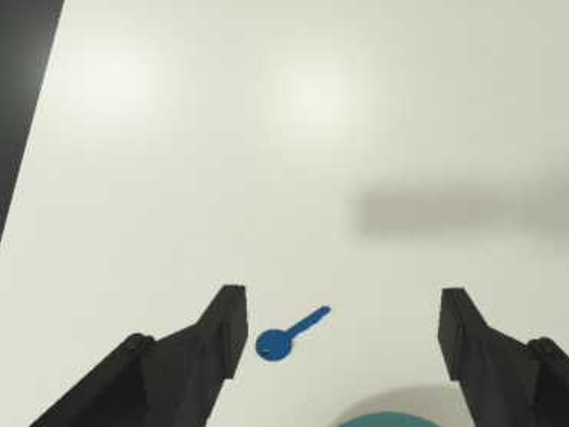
The image puts the key at pixel (282, 339) at a depth of 251 mm.
Comparing the surface at (282, 88) with the surface at (148, 319), the nearer to the camera is the surface at (282, 88).
As far as I can tell, the surface at (503, 319) is 234 mm from the camera.
